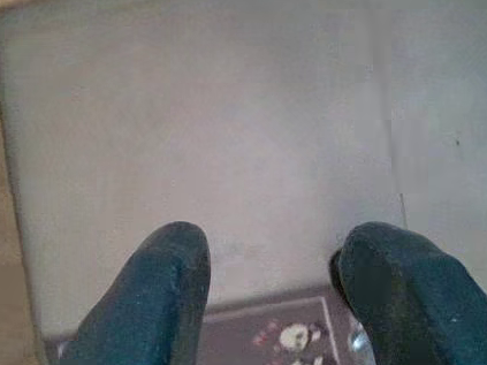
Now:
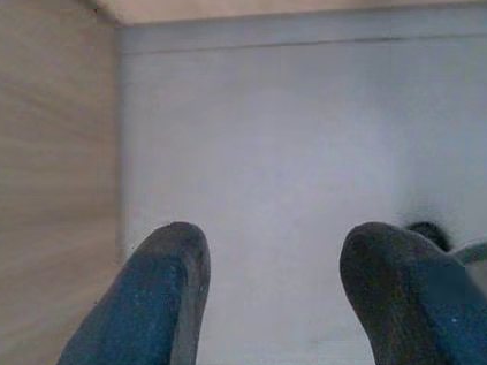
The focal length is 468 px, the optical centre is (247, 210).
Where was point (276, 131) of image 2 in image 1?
[147, 83]
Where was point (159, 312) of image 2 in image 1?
on the gripper
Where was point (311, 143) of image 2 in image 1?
[180, 87]
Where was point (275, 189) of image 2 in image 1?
[155, 136]
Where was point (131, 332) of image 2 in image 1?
on the gripper
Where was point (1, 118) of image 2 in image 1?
out of view
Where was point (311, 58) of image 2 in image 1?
[166, 10]
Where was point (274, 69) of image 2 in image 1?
[135, 27]
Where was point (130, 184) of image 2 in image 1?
[20, 158]
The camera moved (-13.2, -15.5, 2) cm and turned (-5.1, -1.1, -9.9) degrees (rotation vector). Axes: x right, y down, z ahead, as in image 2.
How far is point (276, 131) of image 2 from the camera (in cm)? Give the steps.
In image 1: (147, 83)
Lens distortion: small
With the camera's turn undone = (147, 83) rotated by (5.1, 1.1, 9.9) degrees = (181, 23)
Disparity in y = 23 − 131 = -108 px
Pixels from centre = 23 − 210 = -187 px
Depth = (focal length × move down − pixels from centre × move ahead) ÷ disparity = (468 × (-15.5) − (-187) × 2) ÷ (-108) = (-7254 − (-374)) ÷ (-108) = -6880 ÷ (-108) = 63.7 cm
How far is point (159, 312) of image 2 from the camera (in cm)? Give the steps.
In image 1: it moves with the camera, so can't triangulate
Depth ≈ 6.2 cm
